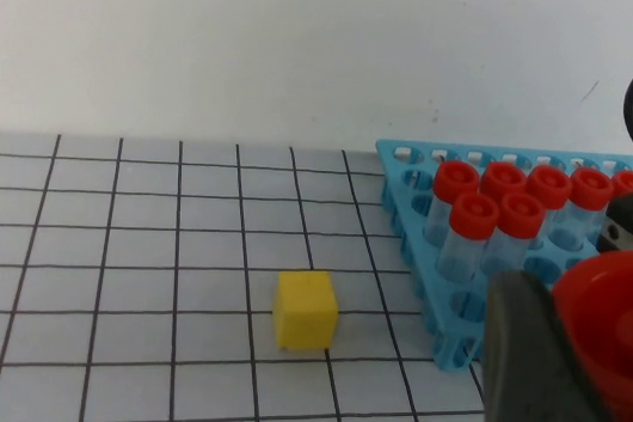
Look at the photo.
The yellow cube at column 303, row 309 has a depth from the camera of 0.48 m.
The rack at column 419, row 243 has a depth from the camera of 0.54 m.
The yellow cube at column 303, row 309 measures 0.05 m across.
